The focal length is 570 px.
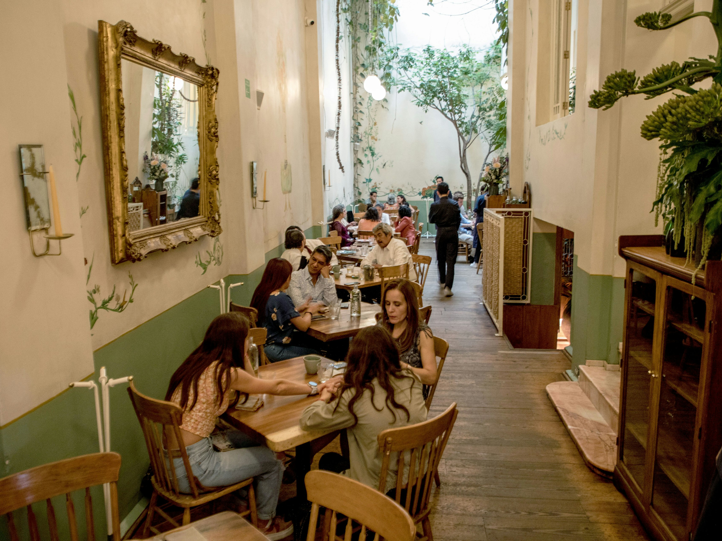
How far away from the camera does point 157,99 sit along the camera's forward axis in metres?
3.30

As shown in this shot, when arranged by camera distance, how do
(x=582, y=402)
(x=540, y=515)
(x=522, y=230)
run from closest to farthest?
(x=540, y=515)
(x=582, y=402)
(x=522, y=230)

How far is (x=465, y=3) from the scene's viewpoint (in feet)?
48.2

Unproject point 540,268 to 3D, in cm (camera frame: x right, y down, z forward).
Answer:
(238, -2, 768)

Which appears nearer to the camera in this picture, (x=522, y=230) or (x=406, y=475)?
(x=406, y=475)

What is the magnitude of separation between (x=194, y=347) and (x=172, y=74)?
1.86 metres

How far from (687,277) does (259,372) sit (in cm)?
223

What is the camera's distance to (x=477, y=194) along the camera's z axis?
15441 millimetres

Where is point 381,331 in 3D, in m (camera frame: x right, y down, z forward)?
(0.09, 0.28, 2.62)

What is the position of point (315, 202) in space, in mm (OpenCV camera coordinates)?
(-711, -1062, 8990)

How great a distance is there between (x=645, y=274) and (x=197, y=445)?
236 cm

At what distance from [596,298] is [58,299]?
4.18m

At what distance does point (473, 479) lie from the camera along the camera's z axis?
12.0 feet

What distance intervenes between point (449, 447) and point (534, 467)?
0.59 meters

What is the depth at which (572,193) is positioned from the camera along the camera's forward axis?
18.2ft

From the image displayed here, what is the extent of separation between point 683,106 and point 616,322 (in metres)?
3.23

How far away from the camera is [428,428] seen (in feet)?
7.46

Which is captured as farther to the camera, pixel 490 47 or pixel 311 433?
pixel 490 47

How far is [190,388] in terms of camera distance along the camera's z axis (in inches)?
103

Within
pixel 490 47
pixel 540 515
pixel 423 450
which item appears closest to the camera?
pixel 423 450

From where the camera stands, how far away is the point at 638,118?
4483 mm

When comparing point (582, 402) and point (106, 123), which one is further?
point (582, 402)

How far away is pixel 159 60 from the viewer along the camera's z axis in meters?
3.26
